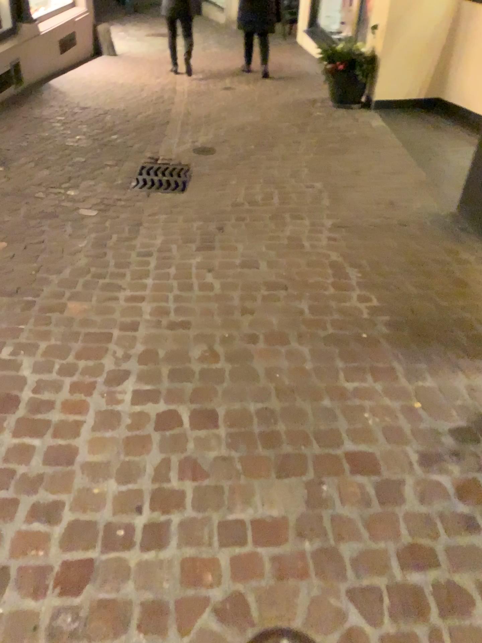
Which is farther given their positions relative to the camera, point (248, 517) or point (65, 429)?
point (65, 429)

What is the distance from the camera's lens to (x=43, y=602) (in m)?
1.22

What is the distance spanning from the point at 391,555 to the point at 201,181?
2.97 metres

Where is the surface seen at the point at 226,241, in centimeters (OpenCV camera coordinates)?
(-8, -41, 292)

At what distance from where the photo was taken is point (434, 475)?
156 centimetres

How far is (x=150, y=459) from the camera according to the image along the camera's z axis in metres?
1.60

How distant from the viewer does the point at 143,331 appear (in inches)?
85.2

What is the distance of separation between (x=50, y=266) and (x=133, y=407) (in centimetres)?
112

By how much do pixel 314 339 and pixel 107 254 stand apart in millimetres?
1228

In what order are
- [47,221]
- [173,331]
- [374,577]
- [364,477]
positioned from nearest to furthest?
[374,577], [364,477], [173,331], [47,221]

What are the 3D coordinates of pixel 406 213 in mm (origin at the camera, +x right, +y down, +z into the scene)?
(1048, -635, 3301)

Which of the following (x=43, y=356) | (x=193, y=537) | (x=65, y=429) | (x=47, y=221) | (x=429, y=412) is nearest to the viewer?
(x=193, y=537)

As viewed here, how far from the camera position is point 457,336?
217 cm

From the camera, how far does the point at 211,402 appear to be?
1818mm

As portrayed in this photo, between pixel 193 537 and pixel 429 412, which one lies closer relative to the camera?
pixel 193 537

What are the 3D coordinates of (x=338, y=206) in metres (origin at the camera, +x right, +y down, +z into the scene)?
(0.64, -0.70, 3.39)

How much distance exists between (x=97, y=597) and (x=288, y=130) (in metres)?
4.52

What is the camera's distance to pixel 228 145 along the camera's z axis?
4.52 m

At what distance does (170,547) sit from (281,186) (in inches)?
111

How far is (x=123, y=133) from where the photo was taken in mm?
4715

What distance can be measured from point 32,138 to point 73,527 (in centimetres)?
386

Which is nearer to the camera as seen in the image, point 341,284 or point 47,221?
point 341,284

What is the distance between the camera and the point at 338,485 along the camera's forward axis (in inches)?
60.0
